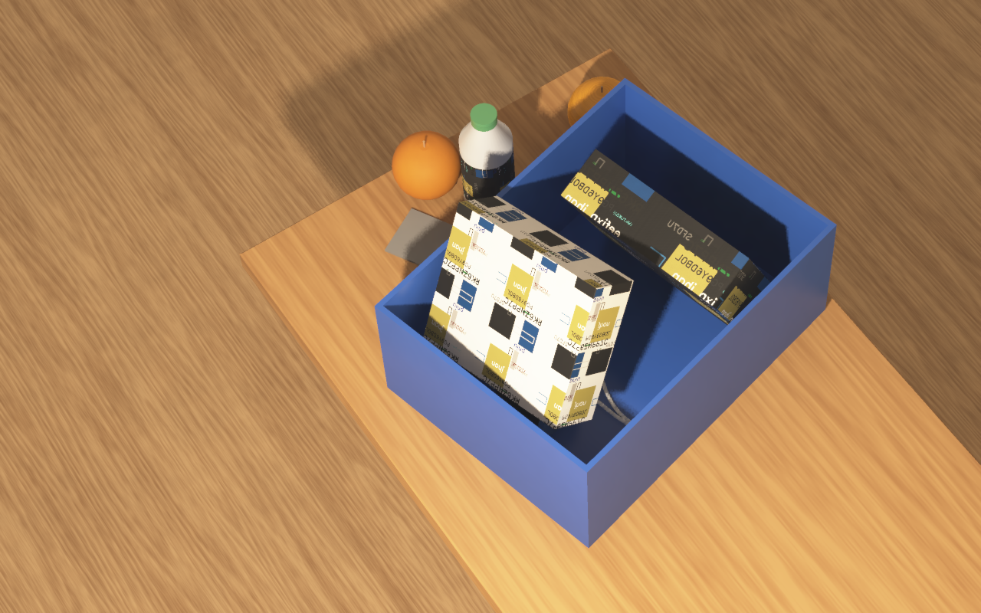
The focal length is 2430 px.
How far does the tile at pixel [418, 237] lie from the point of view of this shot in m?
2.81 m.

what is distance of the box at pixel [526, 311] to the camera
I need it in m.
2.51 m.

What's the range from the camera to the point at [489, 378] in m?
2.57 m.

Between the bottle at pixel [485, 154] and the tile at pixel [418, 237], what's the distance in m?
0.15 m.

